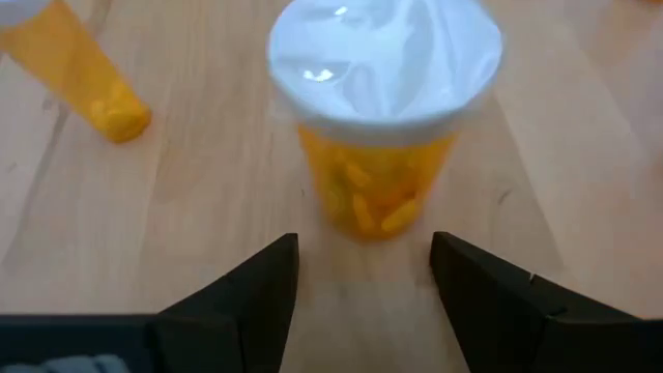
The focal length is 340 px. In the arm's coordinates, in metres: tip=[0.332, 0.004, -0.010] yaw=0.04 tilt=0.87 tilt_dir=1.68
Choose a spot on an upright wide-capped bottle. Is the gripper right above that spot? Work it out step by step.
Upright wide-capped bottle: at (381, 114)
Going straight down, the gripper lands at: (365, 245)
Error right in the image ≈ 0.002 m
Error up in the image ≈ 0.004 m
Image right, in the arm's axes = (cos(yaw), sin(yaw)) = (cos(0.04), sin(0.04)) = (0.999, 0.040)
Image up, in the arm's axes = (-sin(yaw), cos(yaw)) = (-0.040, 0.999)
Move = error right × image right + error up × image up = 0.002 × (0.999, 0.040) + 0.004 × (-0.040, 0.999) = (0.002, 0.004) m
New position = tip + move = (0.332, 0.004) + (0.002, 0.004) = (0.334, 0.008) m
Length of the move = √(0.002² + 0.004²) = 0.004 m
Lined up (within 0.02 m)? 0.004 < 0.02, so yes
